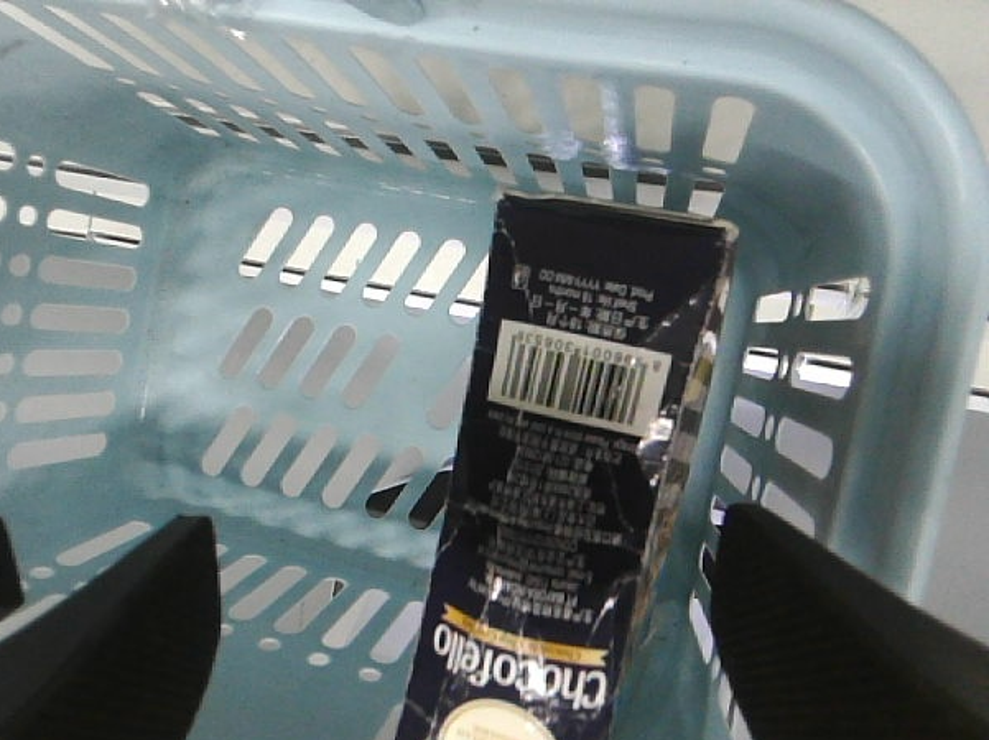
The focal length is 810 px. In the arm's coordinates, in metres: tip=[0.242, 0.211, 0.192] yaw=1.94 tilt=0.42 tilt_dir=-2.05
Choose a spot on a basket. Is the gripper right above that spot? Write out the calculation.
Basket: at (216, 209)
Where the gripper would land: (498, 538)
Gap right in the picture ≈ -0.153 m
Gap up in the picture ≈ 0.081 m
Picture right, in the arm's axes = (cos(yaw), sin(yaw)) = (cos(1.94), sin(1.94)) = (-0.361, 0.933)
Picture up, in the arm's axes = (-sin(yaw), cos(yaw)) = (-0.933, -0.361)
Move = gap right × picture right + gap up × picture up = -0.153 × (-0.361, 0.933) + 0.081 × (-0.933, -0.361) = (-0.020, -0.172) m
Target = tip + move = (0.242, 0.211) + (-0.020, -0.172) = (0.222, 0.039) m
Distance to move = √((-0.020)² + (-0.172)²) = 0.173 m
Lined up (within 0.02 m)? 0.173 ≥ 0.02, so no
